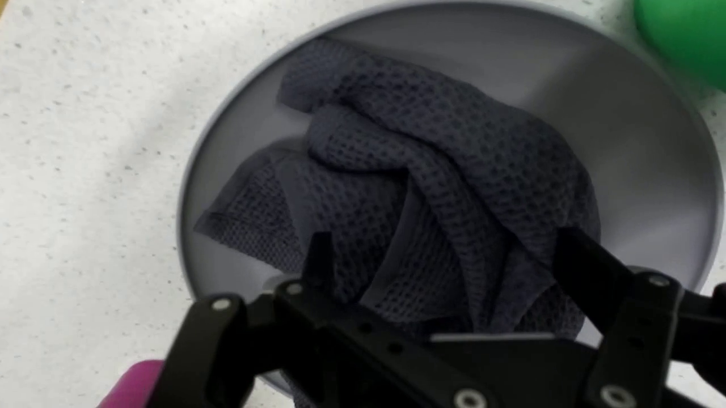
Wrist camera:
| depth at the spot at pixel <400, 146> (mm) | 160 |
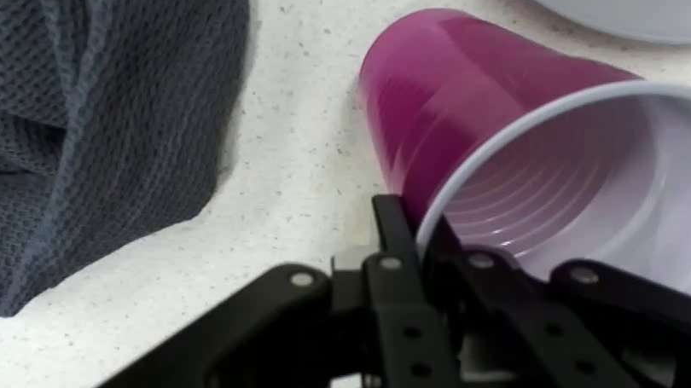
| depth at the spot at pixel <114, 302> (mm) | 338 |
